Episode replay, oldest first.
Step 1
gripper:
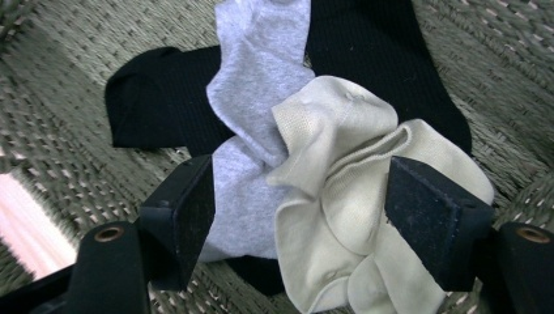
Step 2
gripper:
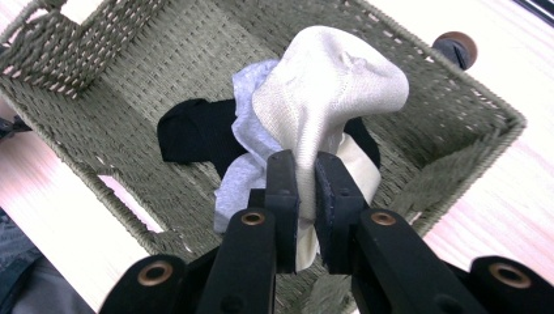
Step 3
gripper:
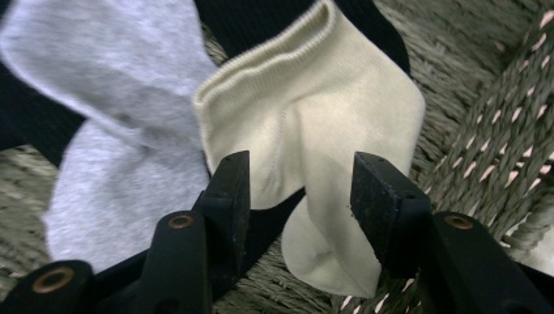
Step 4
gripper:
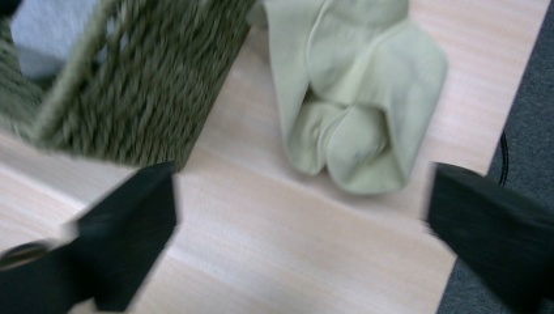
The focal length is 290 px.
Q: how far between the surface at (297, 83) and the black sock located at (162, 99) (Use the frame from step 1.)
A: ~9.8 cm
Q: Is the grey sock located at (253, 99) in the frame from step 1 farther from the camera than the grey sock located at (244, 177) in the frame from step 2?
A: no
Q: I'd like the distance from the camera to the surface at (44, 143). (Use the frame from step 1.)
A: ~20.8 cm
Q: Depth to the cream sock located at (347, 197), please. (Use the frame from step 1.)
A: ~17.5 cm
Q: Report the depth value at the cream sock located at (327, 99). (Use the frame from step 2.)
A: ~11.8 cm
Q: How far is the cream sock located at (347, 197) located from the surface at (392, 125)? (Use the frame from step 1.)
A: ~5.0 cm
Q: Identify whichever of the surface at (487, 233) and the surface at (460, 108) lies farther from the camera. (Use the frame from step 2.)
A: the surface at (487, 233)
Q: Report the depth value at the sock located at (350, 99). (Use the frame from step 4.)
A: ~20.5 cm
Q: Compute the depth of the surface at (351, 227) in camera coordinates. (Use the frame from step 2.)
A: ~8.0 cm
